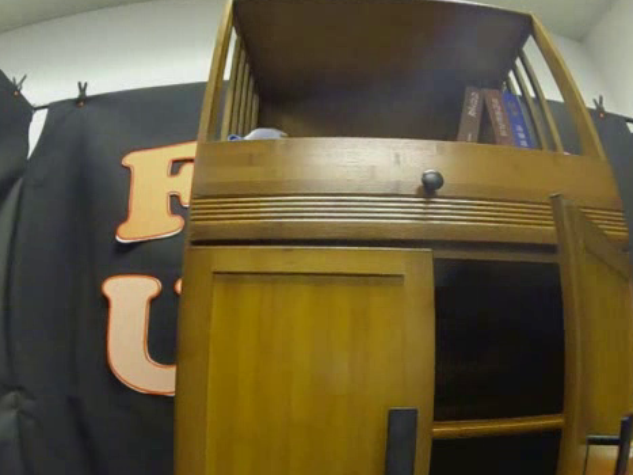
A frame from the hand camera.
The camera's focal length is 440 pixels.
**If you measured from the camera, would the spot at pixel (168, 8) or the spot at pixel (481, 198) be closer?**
The spot at pixel (481, 198).

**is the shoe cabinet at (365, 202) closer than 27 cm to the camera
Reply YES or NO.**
NO.

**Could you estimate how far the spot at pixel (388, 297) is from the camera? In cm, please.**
47.7 cm.

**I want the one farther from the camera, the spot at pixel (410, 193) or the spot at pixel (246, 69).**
The spot at pixel (246, 69).

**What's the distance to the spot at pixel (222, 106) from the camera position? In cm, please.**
78.5 cm.

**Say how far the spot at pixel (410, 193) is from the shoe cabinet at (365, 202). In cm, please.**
5.8 cm.

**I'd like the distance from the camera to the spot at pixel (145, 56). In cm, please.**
192.1 cm.

